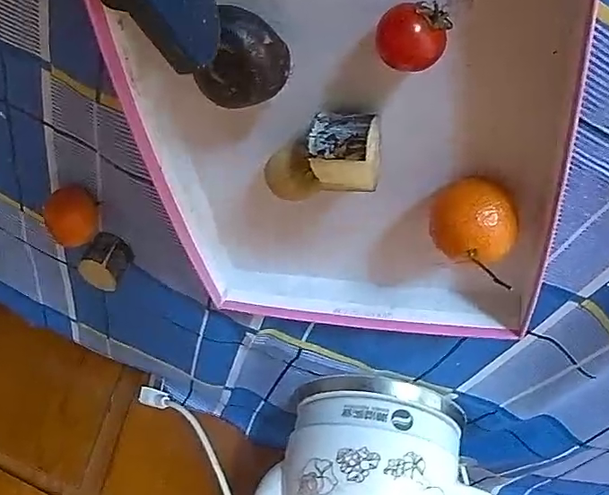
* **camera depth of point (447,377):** 408mm
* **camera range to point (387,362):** 406mm
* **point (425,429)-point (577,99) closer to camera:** point (577,99)
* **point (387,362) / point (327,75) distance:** 245mm
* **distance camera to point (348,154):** 218mm
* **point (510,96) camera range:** 207mm
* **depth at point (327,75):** 227mm
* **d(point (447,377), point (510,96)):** 260mm
